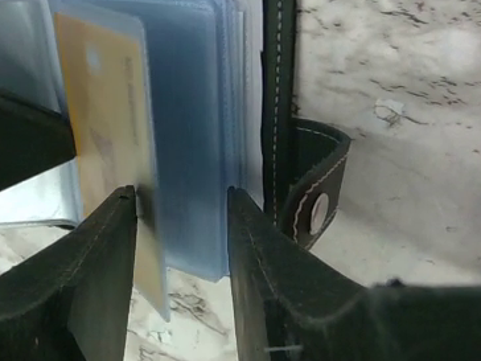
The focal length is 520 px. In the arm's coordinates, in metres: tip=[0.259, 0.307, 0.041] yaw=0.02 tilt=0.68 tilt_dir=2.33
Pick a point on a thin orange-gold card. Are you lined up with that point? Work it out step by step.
Thin orange-gold card: at (101, 58)
Going straight down, the gripper lands at: (207, 177)
Gap right in the image ≈ -0.025 m
Gap up in the image ≈ 0.039 m
Image right, in the arm's axes = (cos(yaw), sin(yaw)) = (cos(0.02), sin(0.02)) = (1.000, 0.020)
Image up, in the arm's axes = (-sin(yaw), cos(yaw)) = (-0.020, 1.000)
Move = gap right × image right + gap up × image up = -0.025 × (1.000, 0.020) + 0.039 × (-0.020, 1.000) = (-0.026, 0.038) m
Target = tip + move = (0.259, 0.307) + (-0.026, 0.038) = (0.233, 0.345) m
Distance to move = √((-0.026)² + 0.038²) = 0.046 m
Lined up (within 0.02 m)? 0.046 ≥ 0.02, so no
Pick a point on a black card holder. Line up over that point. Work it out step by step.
Black card holder: at (304, 151)
Going straight down, the gripper lands at: (207, 177)
Gap right in the image ≈ 0.028 m
Gap up in the image ≈ 0.011 m
Image right, in the arm's axes = (cos(yaw), sin(yaw)) = (cos(0.02), sin(0.02)) = (1.000, 0.020)
Image up, in the arm's axes = (-sin(yaw), cos(yaw)) = (-0.020, 1.000)
Move = gap right × image right + gap up × image up = 0.028 × (1.000, 0.020) + 0.011 × (-0.020, 1.000) = (0.028, 0.012) m
Target = tip + move = (0.259, 0.307) + (0.028, 0.012) = (0.287, 0.319) m
Distance to move = √(0.028² + 0.012²) = 0.030 m
Lined up already (within 0.02 m)? 0.030 ≥ 0.02, so no
